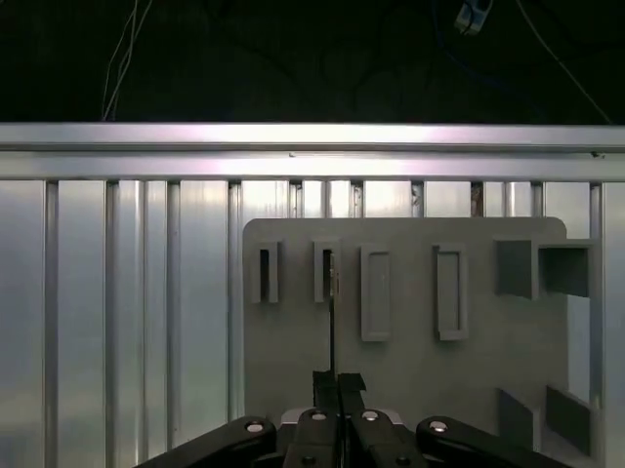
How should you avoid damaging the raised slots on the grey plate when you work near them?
Move slowly and line up straight with a slot before going in, without pushing sideways on its walls.
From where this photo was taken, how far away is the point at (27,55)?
~1091 mm
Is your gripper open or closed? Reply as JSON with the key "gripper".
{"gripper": "closed"}
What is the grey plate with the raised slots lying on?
A ridged silver metal surface
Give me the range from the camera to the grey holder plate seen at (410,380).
~244 mm
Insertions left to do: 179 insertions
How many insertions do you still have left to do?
I still have 179 insertions left to do.
